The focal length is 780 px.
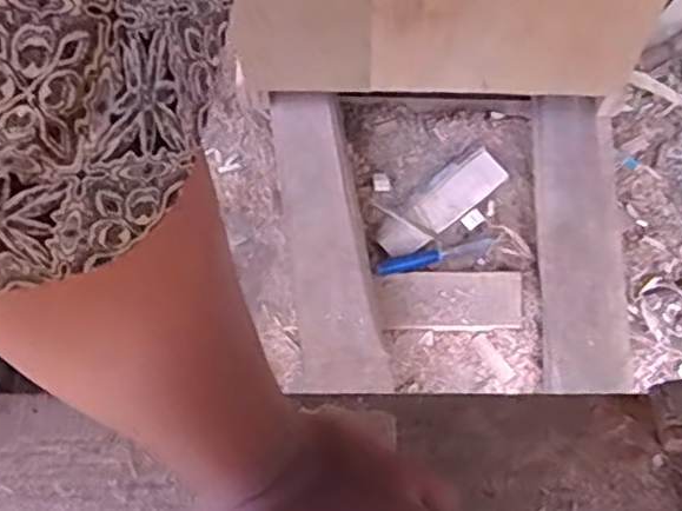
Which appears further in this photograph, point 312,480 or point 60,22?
point 312,480

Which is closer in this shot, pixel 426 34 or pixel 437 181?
pixel 426 34

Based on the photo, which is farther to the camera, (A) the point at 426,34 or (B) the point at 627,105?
(B) the point at 627,105

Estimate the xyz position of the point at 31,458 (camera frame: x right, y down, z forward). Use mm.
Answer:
(-176, 116, 448)

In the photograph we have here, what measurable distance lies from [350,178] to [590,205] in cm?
40.8

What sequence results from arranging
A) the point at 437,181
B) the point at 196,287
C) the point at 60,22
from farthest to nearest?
the point at 437,181, the point at 196,287, the point at 60,22

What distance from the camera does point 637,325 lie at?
1.305m

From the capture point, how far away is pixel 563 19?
116.4 centimetres

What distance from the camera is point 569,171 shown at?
1354 millimetres

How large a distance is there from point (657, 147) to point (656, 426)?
1137mm

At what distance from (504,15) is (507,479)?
0.838m

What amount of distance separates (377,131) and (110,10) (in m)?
1.281

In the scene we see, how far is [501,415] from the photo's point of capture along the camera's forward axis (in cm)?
46.3

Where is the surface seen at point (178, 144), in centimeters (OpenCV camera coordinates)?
(-4.0, -2.8, 19.4)

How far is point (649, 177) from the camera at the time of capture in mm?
1413

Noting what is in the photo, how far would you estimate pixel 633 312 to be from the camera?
1306 mm

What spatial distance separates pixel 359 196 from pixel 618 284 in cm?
45.0

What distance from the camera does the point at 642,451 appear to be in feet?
1.487

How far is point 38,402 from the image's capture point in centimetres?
46.3

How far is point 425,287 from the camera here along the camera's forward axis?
126.2 centimetres

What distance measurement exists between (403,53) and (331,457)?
0.888 metres

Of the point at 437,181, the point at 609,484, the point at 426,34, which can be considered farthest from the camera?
the point at 437,181

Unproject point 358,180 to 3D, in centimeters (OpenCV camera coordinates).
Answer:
(3.1, -13.1, 136.8)
